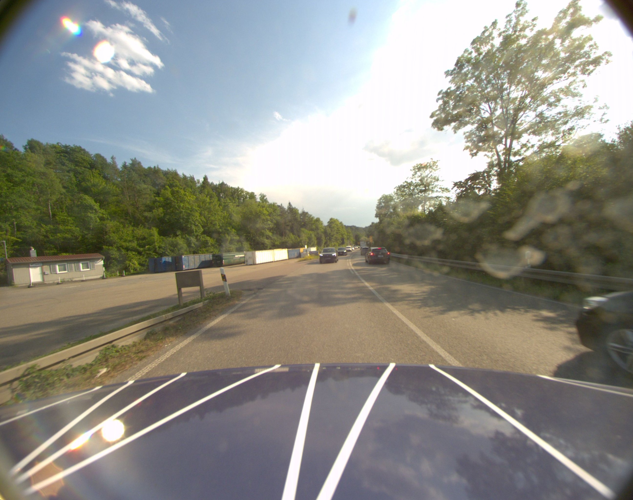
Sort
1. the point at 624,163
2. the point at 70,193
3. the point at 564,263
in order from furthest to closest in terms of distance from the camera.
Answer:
the point at 70,193 > the point at 624,163 > the point at 564,263

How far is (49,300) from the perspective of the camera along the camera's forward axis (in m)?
14.9

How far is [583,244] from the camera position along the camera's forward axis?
735 cm

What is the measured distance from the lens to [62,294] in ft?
60.8

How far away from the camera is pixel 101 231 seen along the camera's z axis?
131 feet

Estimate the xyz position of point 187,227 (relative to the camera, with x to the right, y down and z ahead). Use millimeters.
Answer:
(-31839, -6072, 54547)

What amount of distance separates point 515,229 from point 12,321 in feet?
71.5

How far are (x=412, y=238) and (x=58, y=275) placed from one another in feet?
151

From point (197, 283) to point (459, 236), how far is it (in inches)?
516

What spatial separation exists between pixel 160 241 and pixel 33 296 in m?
26.9

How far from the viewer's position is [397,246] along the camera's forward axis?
1113 inches

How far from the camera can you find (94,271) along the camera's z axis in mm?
33895

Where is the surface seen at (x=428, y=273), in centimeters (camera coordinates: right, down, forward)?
(641, 121, 1285)

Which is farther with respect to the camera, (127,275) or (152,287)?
(127,275)

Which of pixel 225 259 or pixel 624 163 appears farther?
pixel 225 259

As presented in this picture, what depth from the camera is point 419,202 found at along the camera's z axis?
37.4m

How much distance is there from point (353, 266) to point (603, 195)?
13.3 metres

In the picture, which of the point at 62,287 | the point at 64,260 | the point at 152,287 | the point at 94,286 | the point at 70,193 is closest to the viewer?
the point at 152,287

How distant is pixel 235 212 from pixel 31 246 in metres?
48.9

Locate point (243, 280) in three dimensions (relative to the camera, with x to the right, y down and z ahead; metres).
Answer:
(-5.26, 2.01, 15.78)

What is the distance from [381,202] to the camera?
2162 inches

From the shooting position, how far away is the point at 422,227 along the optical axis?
19442 mm

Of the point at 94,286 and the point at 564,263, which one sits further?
the point at 94,286
